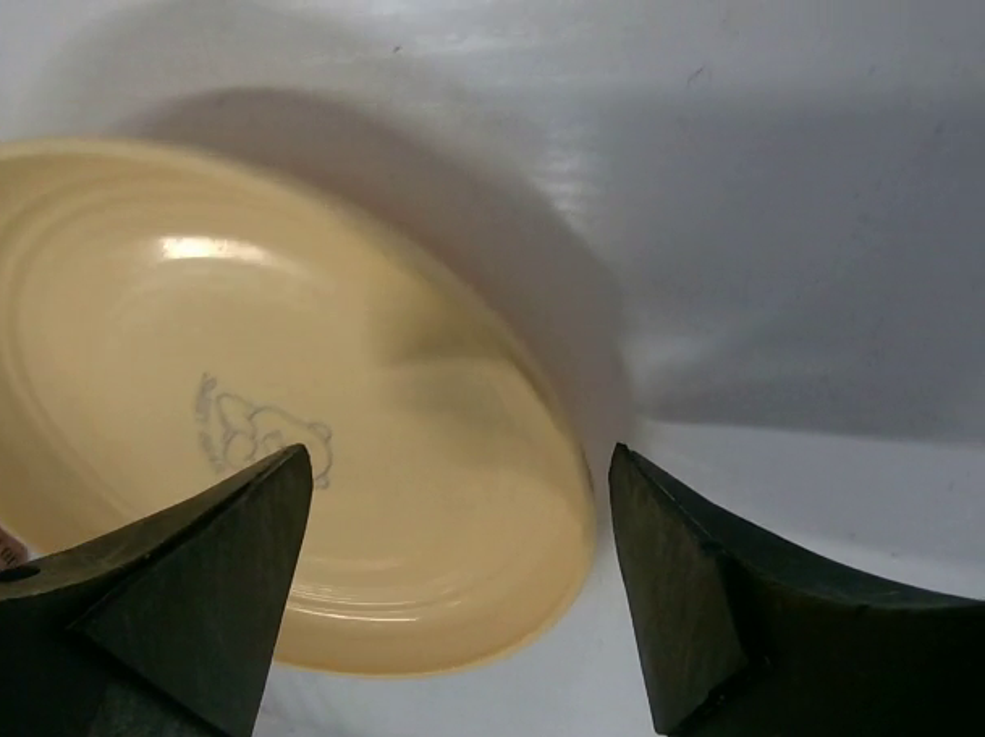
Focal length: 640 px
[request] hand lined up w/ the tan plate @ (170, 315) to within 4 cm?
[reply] nope
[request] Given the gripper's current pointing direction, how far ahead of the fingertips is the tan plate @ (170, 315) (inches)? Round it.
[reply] Around 2 in forward.
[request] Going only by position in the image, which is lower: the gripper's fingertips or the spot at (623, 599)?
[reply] The spot at (623, 599) is lower in the image.
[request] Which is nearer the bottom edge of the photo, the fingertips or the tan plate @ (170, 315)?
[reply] The fingertips are closer to the bottom edge than the tan plate @ (170, 315).
